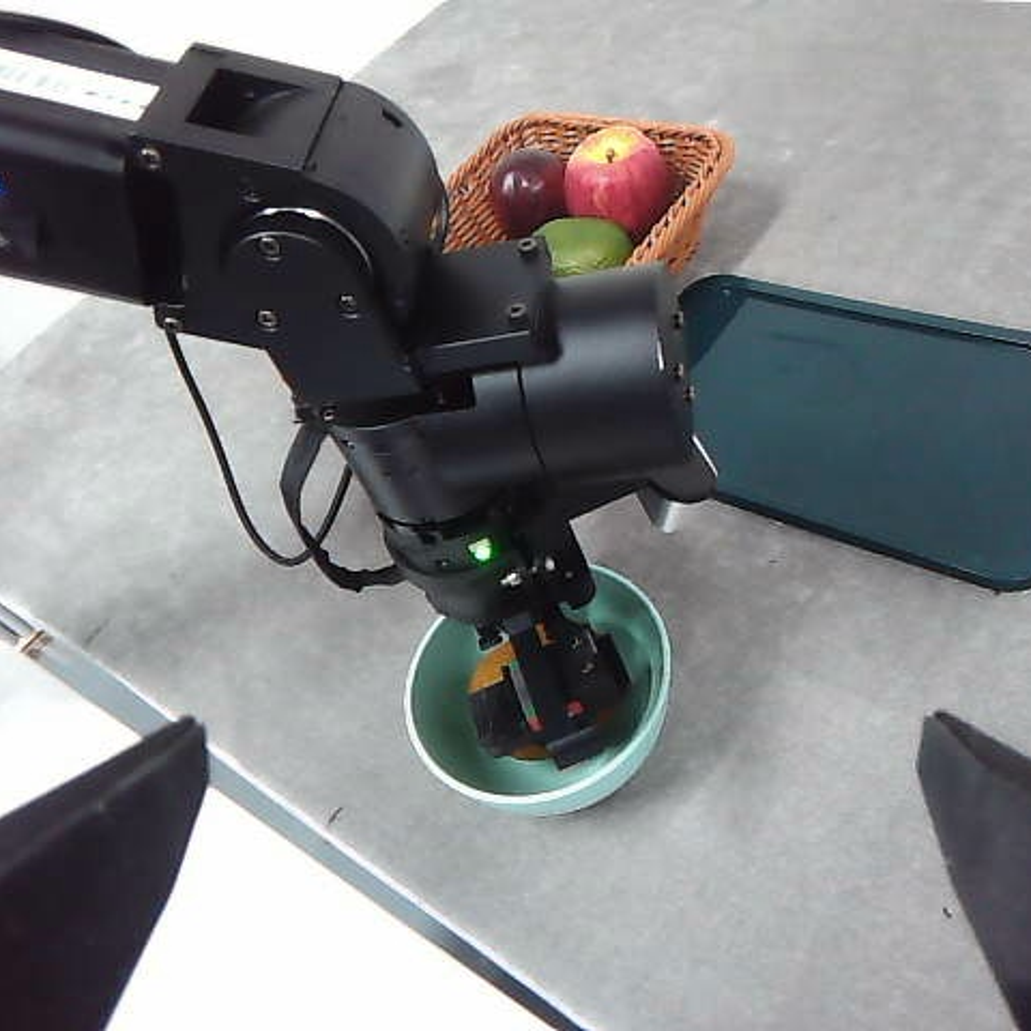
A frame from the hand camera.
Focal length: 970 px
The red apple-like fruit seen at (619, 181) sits 0.613m from the camera.
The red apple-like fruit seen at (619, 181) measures 0.072m across.
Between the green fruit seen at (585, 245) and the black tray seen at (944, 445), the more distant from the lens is the green fruit.
